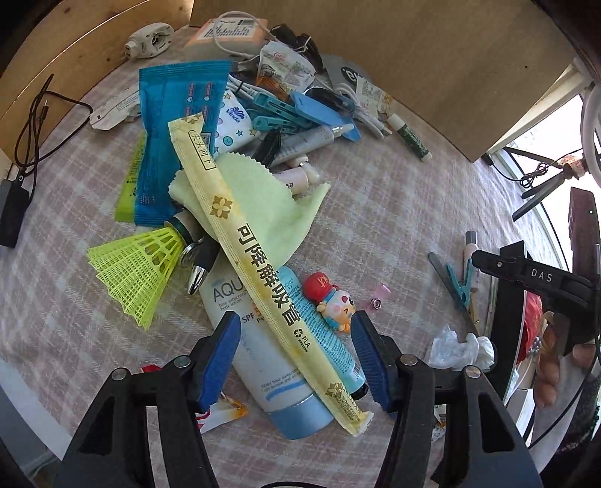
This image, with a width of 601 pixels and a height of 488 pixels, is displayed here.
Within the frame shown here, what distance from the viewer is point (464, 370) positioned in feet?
0.197

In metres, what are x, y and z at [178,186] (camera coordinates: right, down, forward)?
(-0.072, -0.042, 0.123)

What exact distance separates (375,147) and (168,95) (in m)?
0.203

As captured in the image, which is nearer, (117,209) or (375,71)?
(117,209)

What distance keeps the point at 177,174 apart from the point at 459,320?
288 millimetres

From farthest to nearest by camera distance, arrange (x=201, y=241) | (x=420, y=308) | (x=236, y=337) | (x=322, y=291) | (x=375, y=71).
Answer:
(x=375, y=71)
(x=420, y=308)
(x=322, y=291)
(x=201, y=241)
(x=236, y=337)

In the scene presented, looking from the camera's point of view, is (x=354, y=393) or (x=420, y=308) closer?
(x=354, y=393)

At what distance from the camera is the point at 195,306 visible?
14.5 cm

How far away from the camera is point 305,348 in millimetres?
121

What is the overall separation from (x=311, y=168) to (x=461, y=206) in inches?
8.23

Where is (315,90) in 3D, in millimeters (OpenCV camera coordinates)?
(19, -165, 188)

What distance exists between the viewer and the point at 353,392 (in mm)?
137

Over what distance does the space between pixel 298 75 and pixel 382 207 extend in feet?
0.499

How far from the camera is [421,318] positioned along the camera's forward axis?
0.185 metres

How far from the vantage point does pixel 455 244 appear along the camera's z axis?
0.718 feet

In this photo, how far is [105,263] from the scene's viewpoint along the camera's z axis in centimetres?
9.0

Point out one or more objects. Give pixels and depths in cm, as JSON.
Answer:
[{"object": "long pale-yellow paper straw sleeve", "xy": [263, 270], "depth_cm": 11.8}, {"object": "white-and-blue sunscreen tube", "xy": [263, 360], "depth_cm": 12.4}]

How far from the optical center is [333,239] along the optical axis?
0.181 meters
